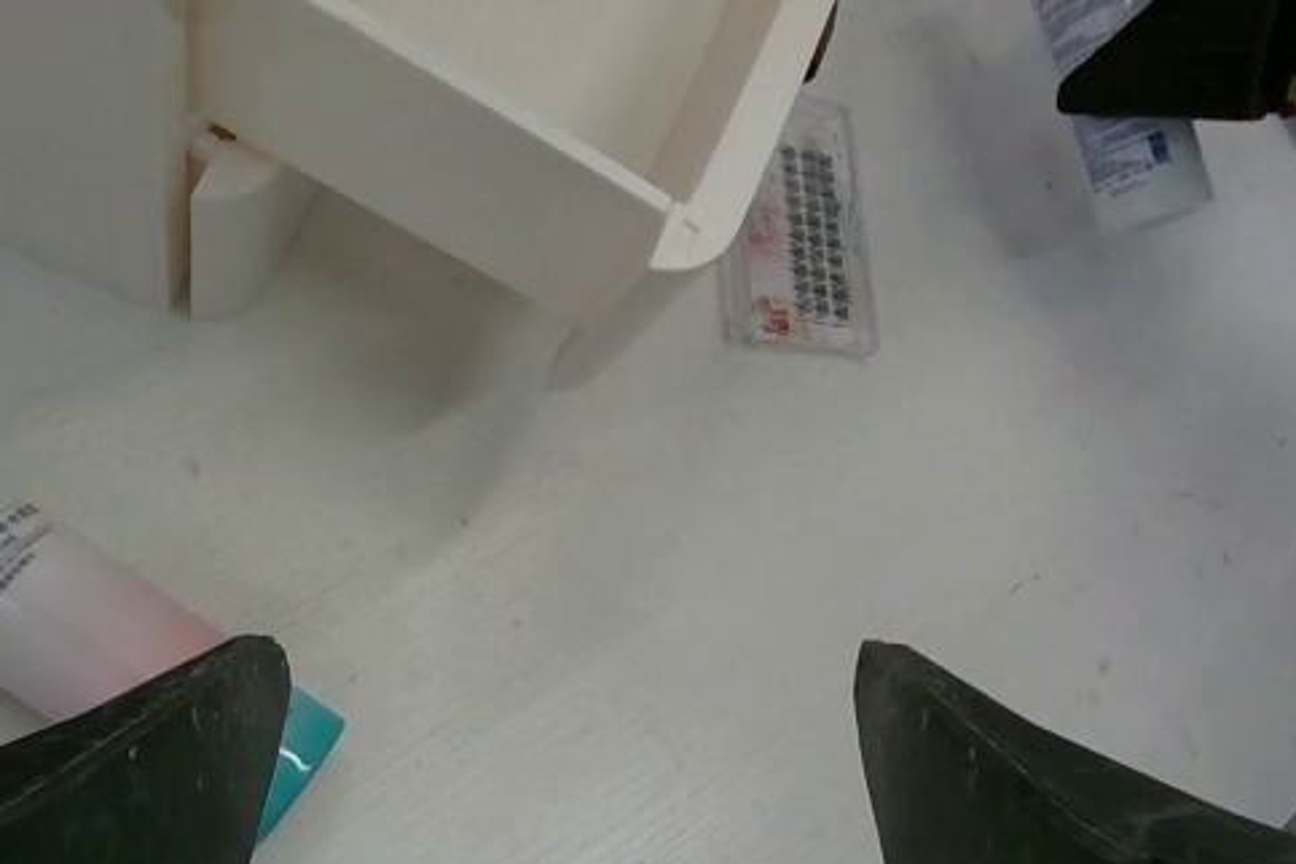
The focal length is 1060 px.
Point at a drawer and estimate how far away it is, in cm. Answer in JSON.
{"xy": [548, 79], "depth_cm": 31.4}
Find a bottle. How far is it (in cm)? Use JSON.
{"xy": [52, 618], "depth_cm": 27.0}
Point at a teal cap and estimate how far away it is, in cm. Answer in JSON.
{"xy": [315, 725], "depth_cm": 29.0}
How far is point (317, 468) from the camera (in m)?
0.349
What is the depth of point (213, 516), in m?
0.333
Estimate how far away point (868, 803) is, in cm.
38.9
